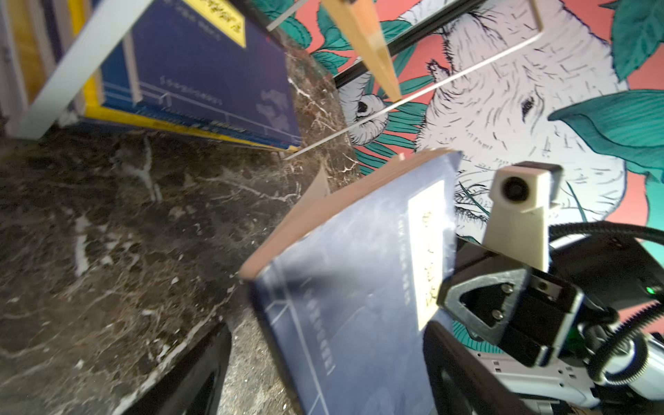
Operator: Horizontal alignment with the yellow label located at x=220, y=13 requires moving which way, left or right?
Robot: I'd say left.
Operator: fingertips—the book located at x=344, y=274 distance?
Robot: Around 24 mm to the book located at x=344, y=274.
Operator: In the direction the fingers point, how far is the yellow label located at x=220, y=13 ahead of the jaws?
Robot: 207 mm along the approach axis.
